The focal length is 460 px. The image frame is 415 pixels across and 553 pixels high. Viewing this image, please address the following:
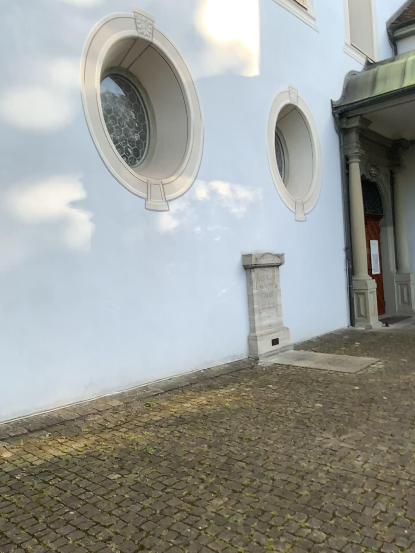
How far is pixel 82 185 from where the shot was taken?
486 centimetres

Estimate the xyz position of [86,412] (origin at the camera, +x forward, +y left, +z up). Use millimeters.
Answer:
(4348, 1136, -1345)

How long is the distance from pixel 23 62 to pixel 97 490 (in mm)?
3827

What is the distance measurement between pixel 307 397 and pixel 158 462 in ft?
6.39

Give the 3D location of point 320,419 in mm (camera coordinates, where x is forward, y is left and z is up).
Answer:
(3930, -969, -1271)

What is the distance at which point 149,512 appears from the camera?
2.52 meters

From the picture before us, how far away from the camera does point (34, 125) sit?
4.45 meters

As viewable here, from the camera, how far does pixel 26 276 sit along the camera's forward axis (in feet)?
14.2

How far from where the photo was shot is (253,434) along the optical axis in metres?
3.65

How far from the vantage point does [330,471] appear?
9.61 ft

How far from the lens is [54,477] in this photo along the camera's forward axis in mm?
3008

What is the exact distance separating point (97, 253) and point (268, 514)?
332cm

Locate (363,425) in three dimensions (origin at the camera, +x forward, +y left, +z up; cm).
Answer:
(372, -127, -125)

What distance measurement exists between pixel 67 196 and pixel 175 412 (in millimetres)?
2411

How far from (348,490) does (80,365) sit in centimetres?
297

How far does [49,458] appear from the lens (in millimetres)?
3320

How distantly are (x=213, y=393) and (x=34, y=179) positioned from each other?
112 inches

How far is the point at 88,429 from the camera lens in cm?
387
